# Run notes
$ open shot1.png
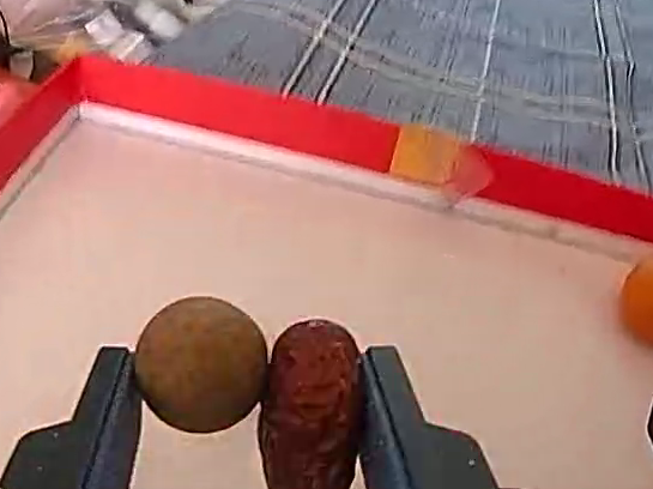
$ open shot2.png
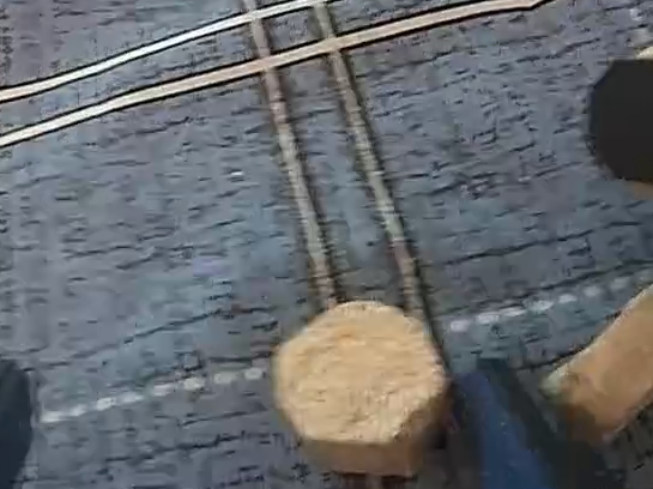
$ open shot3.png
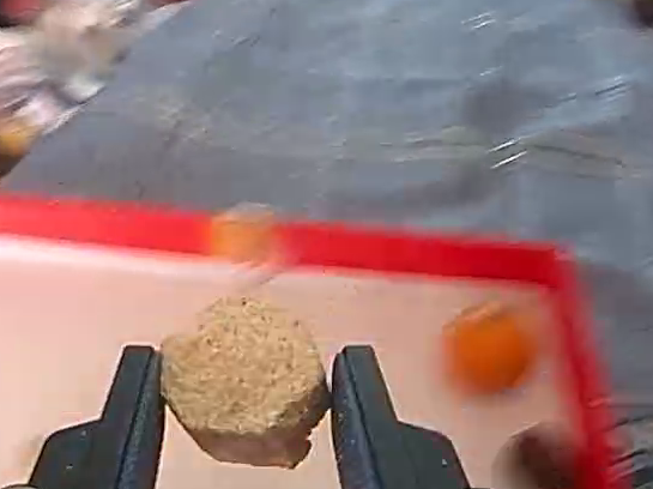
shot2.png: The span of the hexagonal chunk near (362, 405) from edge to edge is 1.1 inches.
